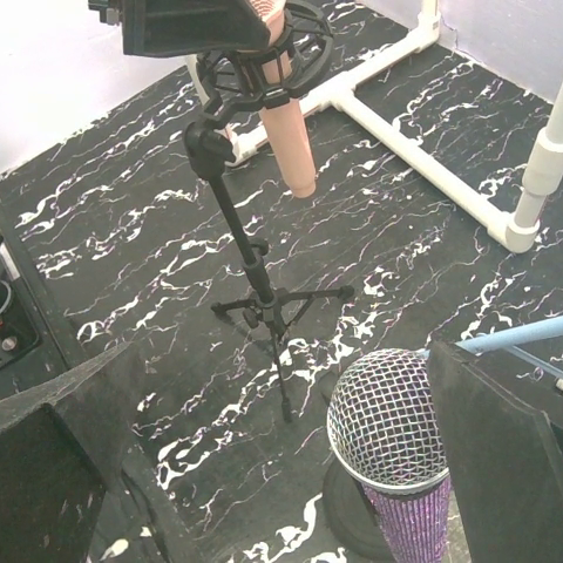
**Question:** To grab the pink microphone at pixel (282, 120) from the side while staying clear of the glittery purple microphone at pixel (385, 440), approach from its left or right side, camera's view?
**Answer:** left

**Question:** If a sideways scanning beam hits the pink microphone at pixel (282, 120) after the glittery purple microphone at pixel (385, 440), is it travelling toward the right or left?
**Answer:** left

